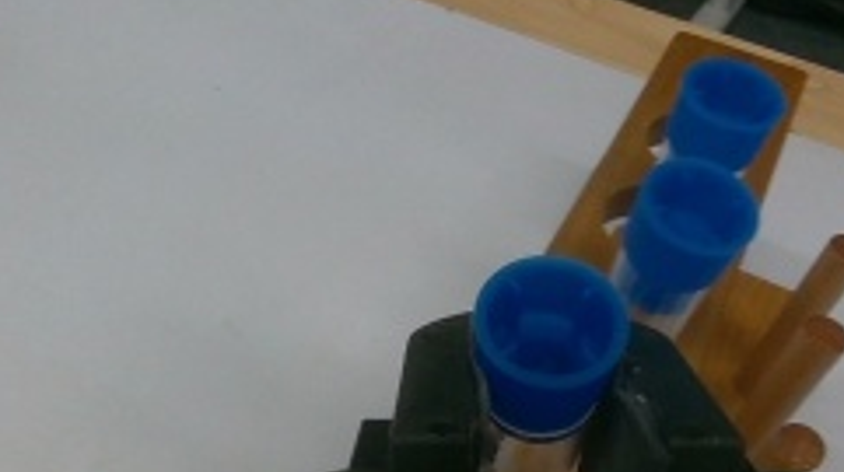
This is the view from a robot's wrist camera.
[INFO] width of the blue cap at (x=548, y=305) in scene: 1.6 centimetres
